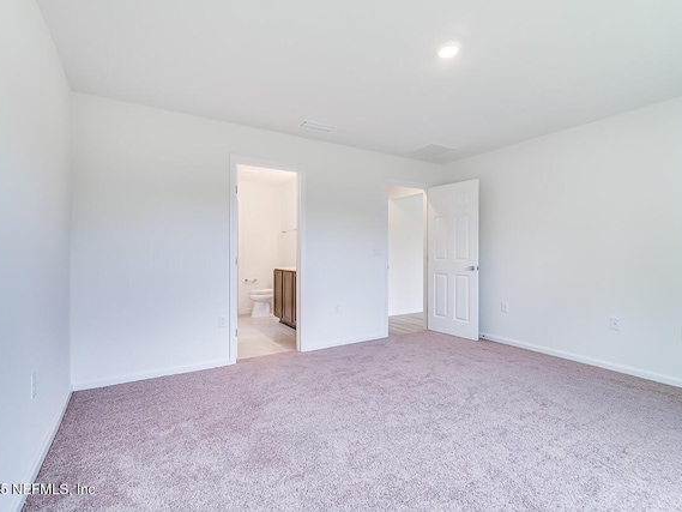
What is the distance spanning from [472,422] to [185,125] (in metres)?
3.42

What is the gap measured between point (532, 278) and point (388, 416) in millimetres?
2616

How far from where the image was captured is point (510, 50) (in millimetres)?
2164

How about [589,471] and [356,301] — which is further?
[356,301]

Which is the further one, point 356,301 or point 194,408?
point 356,301

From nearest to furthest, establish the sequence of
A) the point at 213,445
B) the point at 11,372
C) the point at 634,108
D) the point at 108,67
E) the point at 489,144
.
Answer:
the point at 11,372, the point at 213,445, the point at 108,67, the point at 634,108, the point at 489,144

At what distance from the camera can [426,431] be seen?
82.8 inches

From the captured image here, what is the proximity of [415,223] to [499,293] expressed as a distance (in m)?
2.63

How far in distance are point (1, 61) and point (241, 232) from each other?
5005 millimetres

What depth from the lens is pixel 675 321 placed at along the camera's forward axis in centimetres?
284

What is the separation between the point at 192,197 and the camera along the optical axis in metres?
3.24

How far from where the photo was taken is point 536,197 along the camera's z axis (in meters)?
3.86

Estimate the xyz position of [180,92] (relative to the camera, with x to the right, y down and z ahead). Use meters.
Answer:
(-1.30, -1.32, 2.79)

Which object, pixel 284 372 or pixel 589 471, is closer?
pixel 589 471

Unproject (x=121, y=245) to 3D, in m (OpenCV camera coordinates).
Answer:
(-1.86, -0.09, 2.94)

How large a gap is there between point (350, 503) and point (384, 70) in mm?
2591

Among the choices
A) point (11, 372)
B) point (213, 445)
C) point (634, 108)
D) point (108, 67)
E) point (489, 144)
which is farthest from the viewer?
point (489, 144)

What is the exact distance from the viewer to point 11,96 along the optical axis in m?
1.48

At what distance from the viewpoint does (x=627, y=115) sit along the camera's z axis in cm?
311

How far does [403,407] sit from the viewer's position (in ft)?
7.98

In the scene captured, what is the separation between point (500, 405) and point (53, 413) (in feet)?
9.57

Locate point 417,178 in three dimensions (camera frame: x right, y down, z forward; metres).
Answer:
(1.09, -1.11, 4.84)

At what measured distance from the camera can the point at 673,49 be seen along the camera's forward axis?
2141 mm
